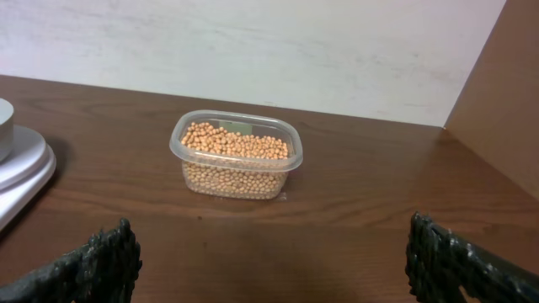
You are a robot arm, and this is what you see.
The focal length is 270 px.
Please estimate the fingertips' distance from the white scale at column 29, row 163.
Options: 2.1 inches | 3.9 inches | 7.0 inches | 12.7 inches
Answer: 12.7 inches
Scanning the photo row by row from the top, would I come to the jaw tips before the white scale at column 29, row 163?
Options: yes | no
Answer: no
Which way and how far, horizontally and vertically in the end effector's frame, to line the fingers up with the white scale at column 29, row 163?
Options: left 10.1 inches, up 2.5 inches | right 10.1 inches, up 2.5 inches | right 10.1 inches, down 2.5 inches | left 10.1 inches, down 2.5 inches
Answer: left 10.1 inches, down 2.5 inches
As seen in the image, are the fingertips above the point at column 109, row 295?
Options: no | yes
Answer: yes
